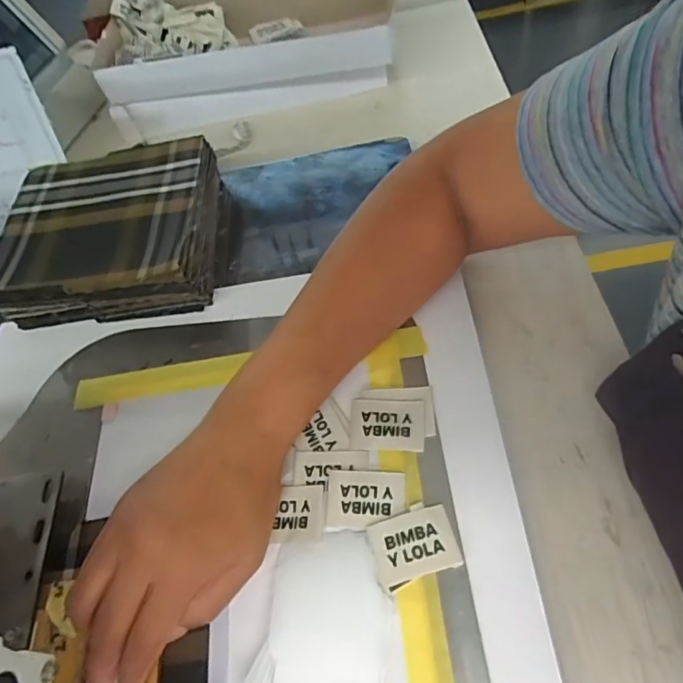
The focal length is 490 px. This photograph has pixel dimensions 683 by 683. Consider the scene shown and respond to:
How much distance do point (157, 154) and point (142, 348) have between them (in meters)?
0.170

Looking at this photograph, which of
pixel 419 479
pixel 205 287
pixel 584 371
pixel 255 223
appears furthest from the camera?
pixel 255 223

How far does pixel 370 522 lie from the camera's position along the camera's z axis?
30.2 centimetres

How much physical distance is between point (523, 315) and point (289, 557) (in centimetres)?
23.8

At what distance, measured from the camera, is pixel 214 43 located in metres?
0.522

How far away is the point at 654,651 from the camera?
0.263 metres

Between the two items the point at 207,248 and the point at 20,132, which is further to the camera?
the point at 20,132

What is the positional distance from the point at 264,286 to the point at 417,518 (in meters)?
0.218

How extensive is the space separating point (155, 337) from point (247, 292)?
0.082m

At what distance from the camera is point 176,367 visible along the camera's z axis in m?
0.379

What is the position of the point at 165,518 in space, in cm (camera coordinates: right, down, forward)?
(-9.1, 9.1, 26.3)

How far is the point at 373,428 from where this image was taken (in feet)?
1.069

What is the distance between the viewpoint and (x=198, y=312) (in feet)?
1.327

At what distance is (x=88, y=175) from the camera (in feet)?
1.430

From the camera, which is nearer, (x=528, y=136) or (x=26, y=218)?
(x=528, y=136)

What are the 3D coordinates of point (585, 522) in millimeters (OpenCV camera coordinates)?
(149, 110, 299)

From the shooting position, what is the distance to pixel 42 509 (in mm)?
335

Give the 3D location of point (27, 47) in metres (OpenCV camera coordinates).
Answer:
(-0.343, -0.322, 0.546)

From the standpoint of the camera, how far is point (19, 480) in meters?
0.349

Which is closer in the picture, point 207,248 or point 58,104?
point 207,248

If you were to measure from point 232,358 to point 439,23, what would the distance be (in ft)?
1.768

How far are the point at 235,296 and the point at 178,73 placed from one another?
0.268m

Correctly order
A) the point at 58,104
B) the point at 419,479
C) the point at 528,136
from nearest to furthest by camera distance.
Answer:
the point at 528,136 → the point at 419,479 → the point at 58,104
